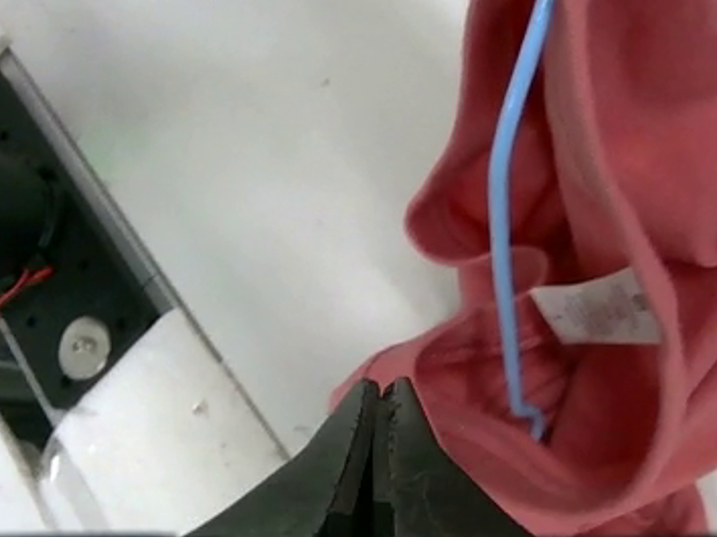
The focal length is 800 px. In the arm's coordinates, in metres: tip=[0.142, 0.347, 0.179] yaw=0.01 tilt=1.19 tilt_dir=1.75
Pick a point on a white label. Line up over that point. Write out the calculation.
White label: at (602, 311)
Where the gripper would land: (538, 444)
Gap right in the picture ≈ 0.027 m
Gap up in the picture ≈ 0.035 m
Picture right, in the arm's axes = (cos(yaw), sin(yaw)) = (cos(0.01), sin(0.01)) = (1.000, 0.010)
Picture up, in the arm's axes = (-sin(yaw), cos(yaw)) = (-0.010, 1.000)
Move = gap right × picture right + gap up × picture up = 0.027 × (1.000, 0.010) + 0.035 × (-0.010, 1.000) = (0.027, 0.035) m
New position = tip + move = (0.142, 0.347) + (0.027, 0.035) = (0.169, 0.382) m
Length of the move = √(0.027² + 0.035²) = 0.044 m
Lined up already (within 0.02 m)? 0.044 ≥ 0.02, so no
